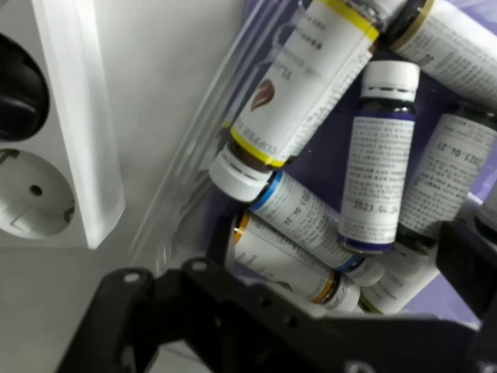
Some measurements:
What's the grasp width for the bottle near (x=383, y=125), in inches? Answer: 0.9 inches.
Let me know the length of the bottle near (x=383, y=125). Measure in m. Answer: 0.076 metres.
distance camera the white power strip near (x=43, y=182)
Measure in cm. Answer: 16.9 centimetres.
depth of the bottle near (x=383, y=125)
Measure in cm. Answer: 14.5 centimetres.
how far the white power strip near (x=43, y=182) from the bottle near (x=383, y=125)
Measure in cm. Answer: 14.7 centimetres.
